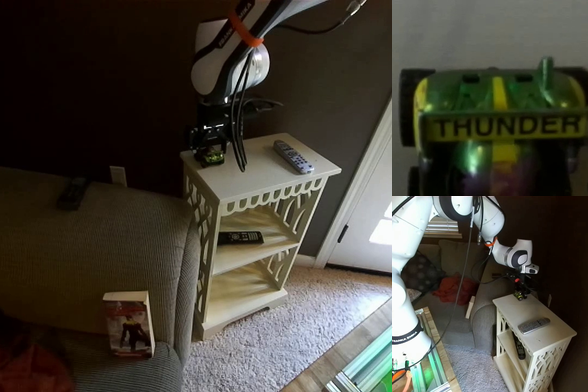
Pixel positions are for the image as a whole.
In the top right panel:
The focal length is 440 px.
[request] Which one is farther, camera-wise: the spot at pixel (468, 48) or the car at (504, 125)?
[reply] Looks like the spot at pixel (468, 48).
[request] From this vantage point, how far off is the spot at pixel (563, 9)? (Unit: cm)
[reply] Depth: 17.1 cm.
[request] Please determine how far apart the car at (504, 125) and the spot at pixel (569, 87) are. (Unit: cm)
[reply] About 2.4 cm apart.
[request] Work out which of the spot at pixel (521, 38) and the spot at pixel (550, 192) is closer to the camera.
[reply] The spot at pixel (550, 192) is closer to the camera.
[request] Say the depth of the spot at pixel (569, 87). (Unit: cm)
[reply] Depth: 14.1 cm.
[request] Check: the spot at pixel (434, 86) nearer than 30 cm to camera? Write 1 for yes and 0 for no.
[reply] 1
[request] Straight-line distance, the spot at pixel (434, 86) to the spot at pixel (550, 192)? (Unit: cm)
[reply] Just about 5.1 cm.
[request] So how far away from us is the spot at pixel (422, 104) in this picture? (Unit: cm)
[reply] Roughly 13.4 cm from the viewpoint.
